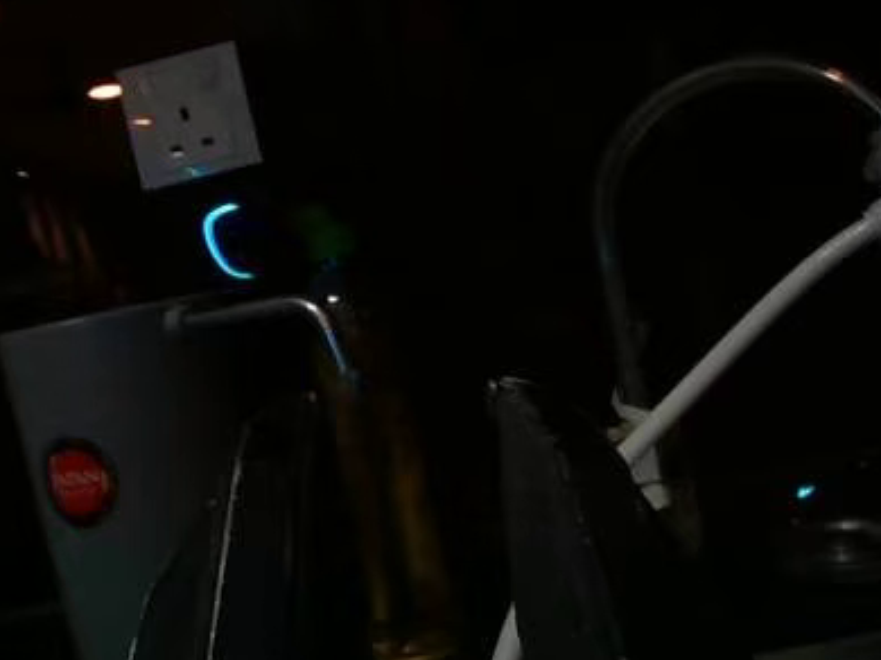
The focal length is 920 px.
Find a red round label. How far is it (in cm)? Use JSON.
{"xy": [77, 475], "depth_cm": 47.2}
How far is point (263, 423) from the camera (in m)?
0.093
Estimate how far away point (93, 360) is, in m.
0.469
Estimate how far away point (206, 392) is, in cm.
48.6
